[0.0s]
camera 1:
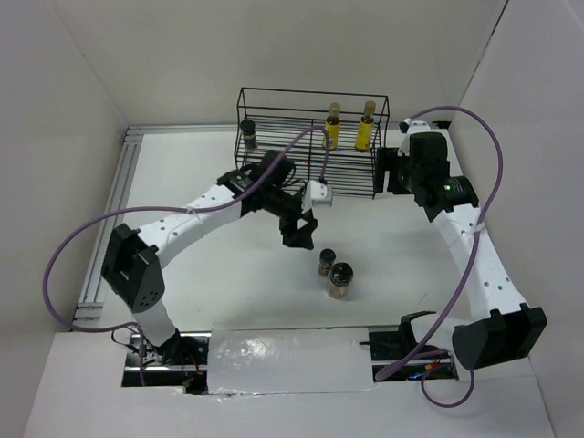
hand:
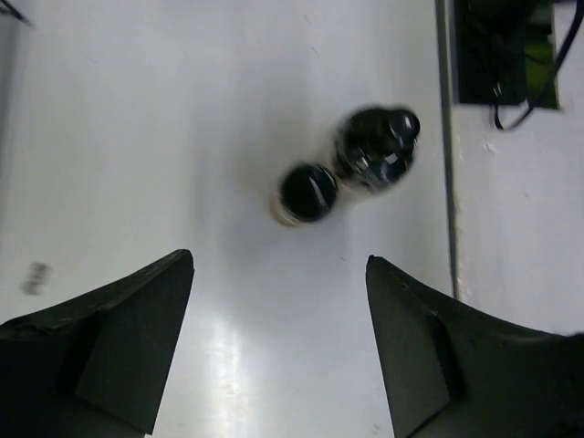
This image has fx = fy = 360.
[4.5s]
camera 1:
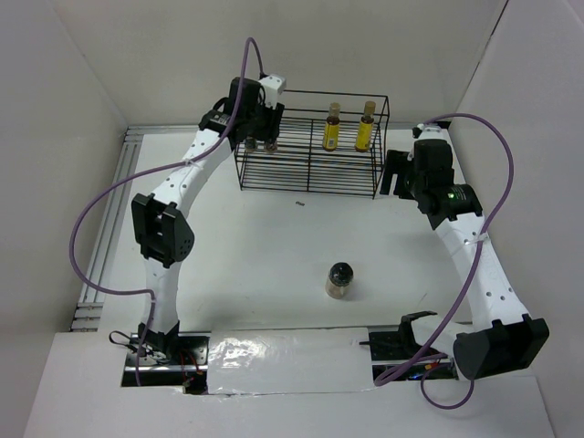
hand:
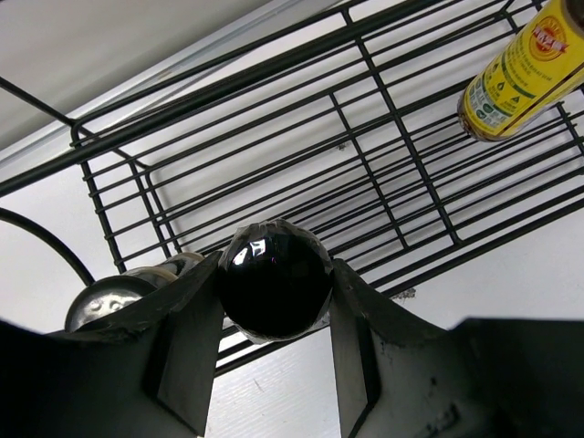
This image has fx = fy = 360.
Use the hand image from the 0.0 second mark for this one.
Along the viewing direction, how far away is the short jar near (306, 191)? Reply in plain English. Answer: Maybe 23.3 cm.
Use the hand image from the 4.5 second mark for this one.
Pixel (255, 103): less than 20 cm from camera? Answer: no
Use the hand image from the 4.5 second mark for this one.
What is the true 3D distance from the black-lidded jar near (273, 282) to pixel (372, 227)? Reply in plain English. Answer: Estimated: 27.1 cm.
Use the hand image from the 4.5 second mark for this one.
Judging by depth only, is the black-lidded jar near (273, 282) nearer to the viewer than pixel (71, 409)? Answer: no
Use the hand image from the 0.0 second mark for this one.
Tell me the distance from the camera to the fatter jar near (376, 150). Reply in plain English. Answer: I'd say 22.5 cm.
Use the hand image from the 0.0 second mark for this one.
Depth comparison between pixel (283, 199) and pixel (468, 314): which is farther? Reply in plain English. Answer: That's pixel (283, 199).
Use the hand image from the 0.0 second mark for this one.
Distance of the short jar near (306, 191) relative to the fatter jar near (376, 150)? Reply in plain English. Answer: About 5.1 cm, straight-line.
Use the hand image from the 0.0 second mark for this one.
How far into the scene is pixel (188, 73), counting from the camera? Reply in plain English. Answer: Estimated at 33.3 cm.
